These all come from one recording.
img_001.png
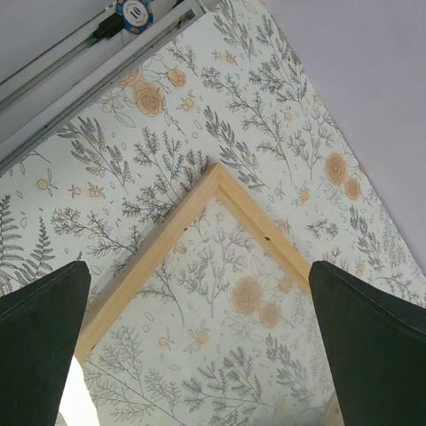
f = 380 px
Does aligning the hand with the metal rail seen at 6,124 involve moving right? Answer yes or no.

no

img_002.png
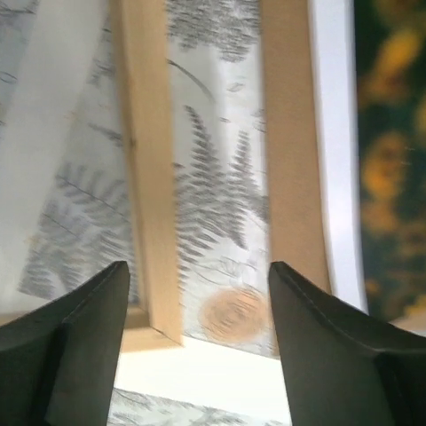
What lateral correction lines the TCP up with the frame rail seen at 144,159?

left by 2.6 cm

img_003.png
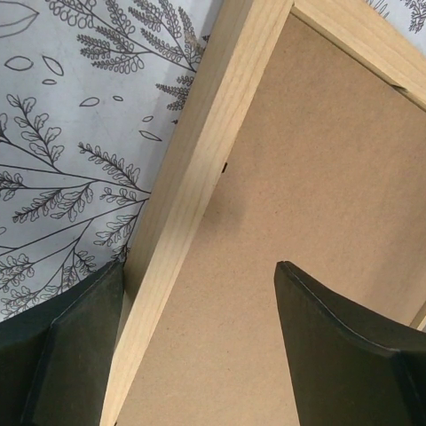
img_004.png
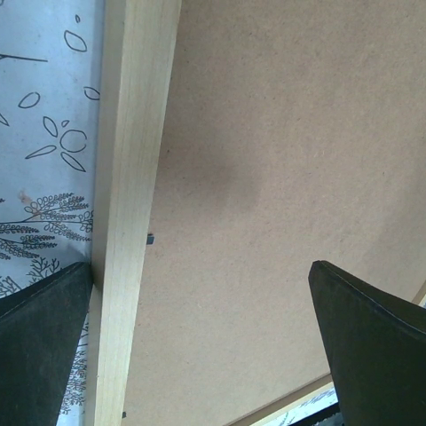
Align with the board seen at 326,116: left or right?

right

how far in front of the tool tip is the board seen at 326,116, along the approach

5.8 cm

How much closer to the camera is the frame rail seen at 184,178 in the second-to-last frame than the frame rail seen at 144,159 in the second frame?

4.0 cm

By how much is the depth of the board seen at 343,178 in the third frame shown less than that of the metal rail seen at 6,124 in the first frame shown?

12.7 cm

